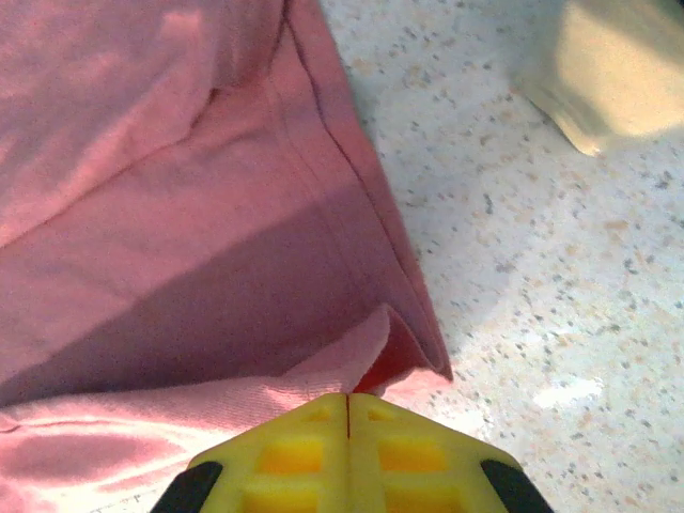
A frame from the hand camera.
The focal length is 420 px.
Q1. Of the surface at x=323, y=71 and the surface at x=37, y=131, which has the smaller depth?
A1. the surface at x=323, y=71

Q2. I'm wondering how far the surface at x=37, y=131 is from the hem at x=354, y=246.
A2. 6.1 inches

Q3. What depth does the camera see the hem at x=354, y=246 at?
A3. 6.7 inches

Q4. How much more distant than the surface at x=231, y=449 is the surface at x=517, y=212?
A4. 3.5 inches

